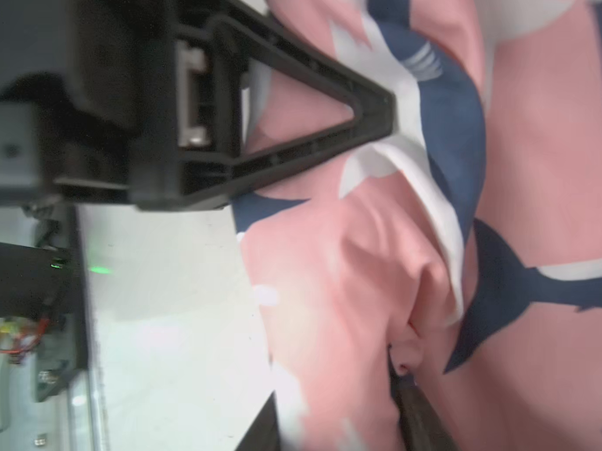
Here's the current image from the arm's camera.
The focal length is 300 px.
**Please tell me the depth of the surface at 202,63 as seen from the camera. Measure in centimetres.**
9.8cm

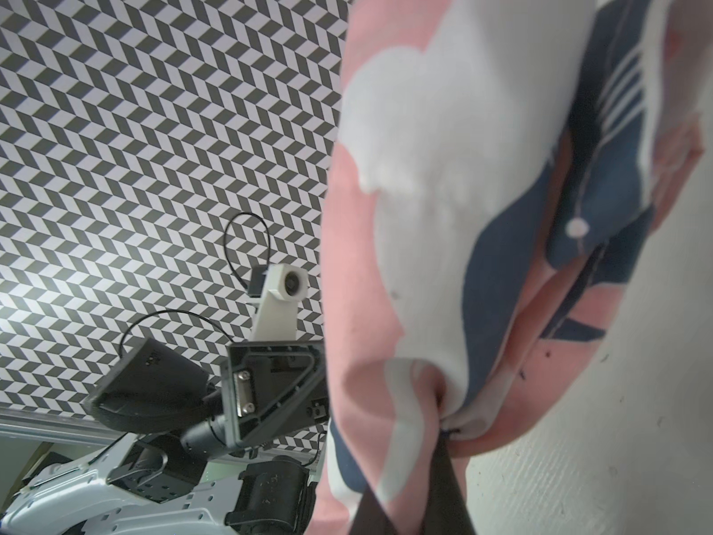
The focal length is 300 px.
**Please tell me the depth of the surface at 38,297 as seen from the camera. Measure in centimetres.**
66.6cm

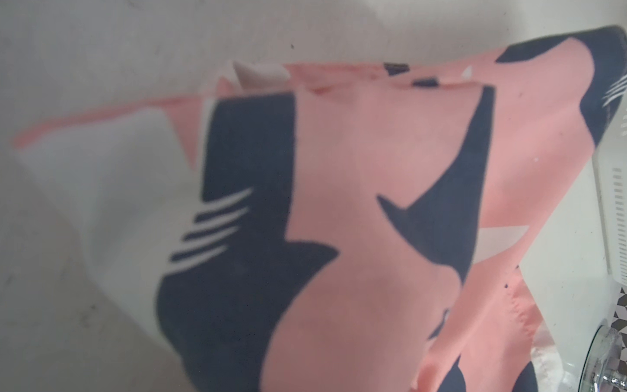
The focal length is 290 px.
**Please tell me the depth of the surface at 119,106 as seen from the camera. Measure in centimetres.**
6.5cm

